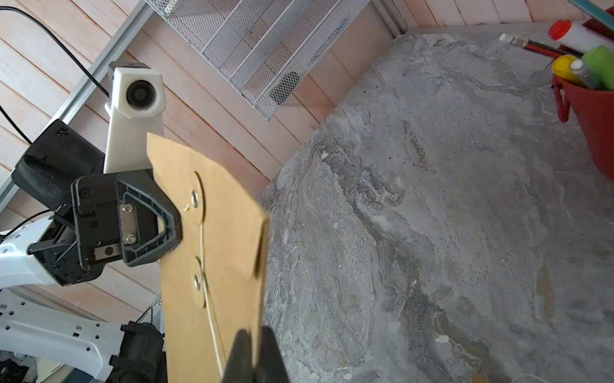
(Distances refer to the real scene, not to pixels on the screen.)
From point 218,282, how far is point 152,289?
801mm

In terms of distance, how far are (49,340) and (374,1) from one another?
2.708 ft

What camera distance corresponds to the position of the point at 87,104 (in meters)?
0.571

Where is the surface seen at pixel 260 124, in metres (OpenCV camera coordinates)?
(-0.115, -0.148, 0.719)

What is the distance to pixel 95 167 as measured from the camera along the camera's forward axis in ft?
0.811

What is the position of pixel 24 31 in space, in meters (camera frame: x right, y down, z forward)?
(-0.531, -0.280, 0.491)

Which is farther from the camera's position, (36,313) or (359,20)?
(359,20)

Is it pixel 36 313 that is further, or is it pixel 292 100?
pixel 292 100

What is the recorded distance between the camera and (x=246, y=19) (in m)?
0.573

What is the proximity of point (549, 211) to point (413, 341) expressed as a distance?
18.1 centimetres

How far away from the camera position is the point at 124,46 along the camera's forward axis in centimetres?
54.5

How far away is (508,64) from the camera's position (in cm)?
48.1

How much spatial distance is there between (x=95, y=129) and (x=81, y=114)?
37mm

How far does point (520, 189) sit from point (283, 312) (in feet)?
1.129

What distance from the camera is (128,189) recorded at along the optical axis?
0.660 ft

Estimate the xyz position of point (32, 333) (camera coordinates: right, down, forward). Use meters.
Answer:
(-0.368, 0.179, 0.376)

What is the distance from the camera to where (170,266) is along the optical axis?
20.6cm

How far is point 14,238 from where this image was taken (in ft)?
0.967

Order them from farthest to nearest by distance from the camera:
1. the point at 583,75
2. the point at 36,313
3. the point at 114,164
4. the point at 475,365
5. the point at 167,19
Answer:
the point at 167,19, the point at 36,313, the point at 475,365, the point at 583,75, the point at 114,164

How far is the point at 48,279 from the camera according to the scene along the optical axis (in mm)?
298

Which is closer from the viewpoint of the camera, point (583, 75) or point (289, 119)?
point (583, 75)

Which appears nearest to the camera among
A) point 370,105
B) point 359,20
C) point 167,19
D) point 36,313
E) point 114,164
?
point 114,164

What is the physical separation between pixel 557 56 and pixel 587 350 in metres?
0.214
